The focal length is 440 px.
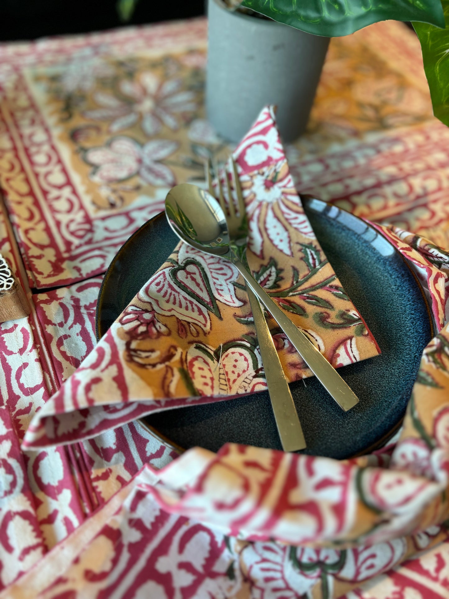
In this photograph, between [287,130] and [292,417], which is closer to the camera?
[292,417]

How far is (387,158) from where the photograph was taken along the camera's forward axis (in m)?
0.50

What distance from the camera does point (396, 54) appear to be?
2.10ft

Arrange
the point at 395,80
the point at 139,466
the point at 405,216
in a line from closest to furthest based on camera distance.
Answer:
1. the point at 139,466
2. the point at 405,216
3. the point at 395,80

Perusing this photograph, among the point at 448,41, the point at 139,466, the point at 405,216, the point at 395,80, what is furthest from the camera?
the point at 395,80

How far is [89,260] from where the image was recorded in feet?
1.23

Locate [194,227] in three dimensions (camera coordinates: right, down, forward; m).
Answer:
(-0.02, -0.06, 0.34)

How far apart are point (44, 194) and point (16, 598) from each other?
0.33 m

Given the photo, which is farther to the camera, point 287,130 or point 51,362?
point 287,130

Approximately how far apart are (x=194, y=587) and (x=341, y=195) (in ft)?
1.23

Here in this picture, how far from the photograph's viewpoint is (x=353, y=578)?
0.73ft

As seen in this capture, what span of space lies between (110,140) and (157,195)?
104mm

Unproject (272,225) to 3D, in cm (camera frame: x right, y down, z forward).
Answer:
(4, -6, 35)

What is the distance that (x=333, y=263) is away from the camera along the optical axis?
0.34 metres

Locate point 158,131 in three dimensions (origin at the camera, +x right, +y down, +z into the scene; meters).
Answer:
(-0.08, -0.19, 0.50)

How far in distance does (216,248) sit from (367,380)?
0.14 meters

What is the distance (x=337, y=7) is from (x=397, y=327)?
224 mm

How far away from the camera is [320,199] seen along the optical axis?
36cm

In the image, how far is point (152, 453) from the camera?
0.27 m

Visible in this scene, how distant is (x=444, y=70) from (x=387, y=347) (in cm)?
21

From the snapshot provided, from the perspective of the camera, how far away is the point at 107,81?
21.7 inches

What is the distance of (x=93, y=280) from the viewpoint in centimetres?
36

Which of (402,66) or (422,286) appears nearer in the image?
(422,286)
